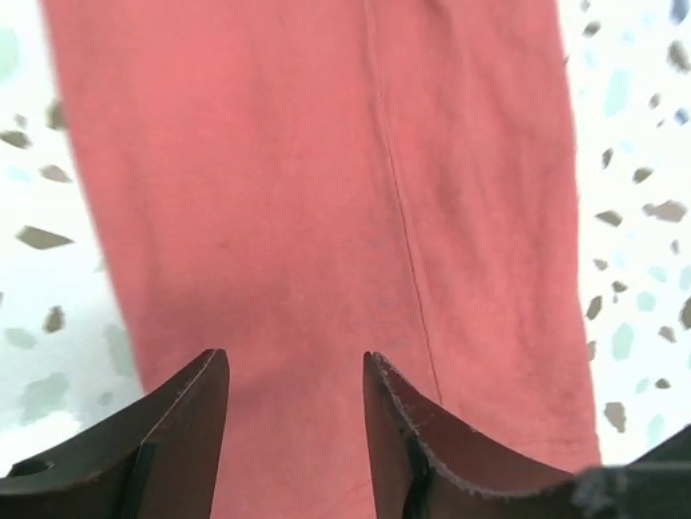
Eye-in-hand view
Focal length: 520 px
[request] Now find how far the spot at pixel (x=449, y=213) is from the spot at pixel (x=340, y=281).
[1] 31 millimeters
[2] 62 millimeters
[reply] [2] 62 millimeters
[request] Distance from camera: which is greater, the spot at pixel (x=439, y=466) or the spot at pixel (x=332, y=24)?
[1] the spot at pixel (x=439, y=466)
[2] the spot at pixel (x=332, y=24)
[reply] [2] the spot at pixel (x=332, y=24)
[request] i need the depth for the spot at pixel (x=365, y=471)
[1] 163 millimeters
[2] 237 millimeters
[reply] [2] 237 millimeters
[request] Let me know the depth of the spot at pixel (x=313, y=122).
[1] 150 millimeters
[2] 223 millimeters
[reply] [2] 223 millimeters
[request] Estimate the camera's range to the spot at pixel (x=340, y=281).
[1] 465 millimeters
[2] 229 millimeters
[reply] [2] 229 millimeters
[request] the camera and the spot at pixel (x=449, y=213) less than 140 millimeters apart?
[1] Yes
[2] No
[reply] [2] No
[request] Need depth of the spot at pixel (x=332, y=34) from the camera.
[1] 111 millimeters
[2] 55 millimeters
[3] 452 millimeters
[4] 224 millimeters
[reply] [4] 224 millimeters
